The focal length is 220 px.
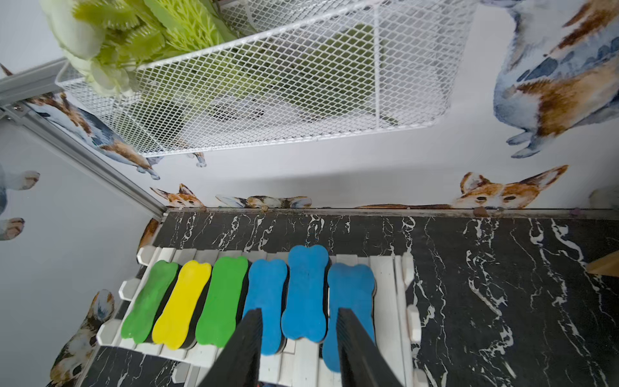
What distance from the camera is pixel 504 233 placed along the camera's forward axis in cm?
42.6

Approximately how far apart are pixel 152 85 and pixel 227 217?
1.554 ft

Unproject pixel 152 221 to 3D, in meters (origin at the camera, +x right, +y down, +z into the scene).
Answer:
(-0.525, 0.083, 0.770)

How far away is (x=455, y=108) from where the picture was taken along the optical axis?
32.3cm

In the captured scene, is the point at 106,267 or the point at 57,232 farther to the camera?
the point at 106,267

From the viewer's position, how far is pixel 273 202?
0.64 m

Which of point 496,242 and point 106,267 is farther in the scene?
point 106,267

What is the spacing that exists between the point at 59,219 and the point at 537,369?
1001mm

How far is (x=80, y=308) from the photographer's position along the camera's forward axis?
57.7 centimetres

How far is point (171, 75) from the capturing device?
206 millimetres

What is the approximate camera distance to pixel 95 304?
1.997 ft

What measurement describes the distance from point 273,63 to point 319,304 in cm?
19.4

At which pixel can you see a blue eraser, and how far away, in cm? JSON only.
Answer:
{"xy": [305, 292], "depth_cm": 18.2}

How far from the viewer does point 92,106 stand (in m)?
0.26

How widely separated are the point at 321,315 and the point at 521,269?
1.460 feet

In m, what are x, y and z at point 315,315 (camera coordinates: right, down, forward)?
(0.012, 0.087, 0.170)

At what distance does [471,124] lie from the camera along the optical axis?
336 millimetres

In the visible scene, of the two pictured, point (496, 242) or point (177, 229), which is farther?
point (177, 229)
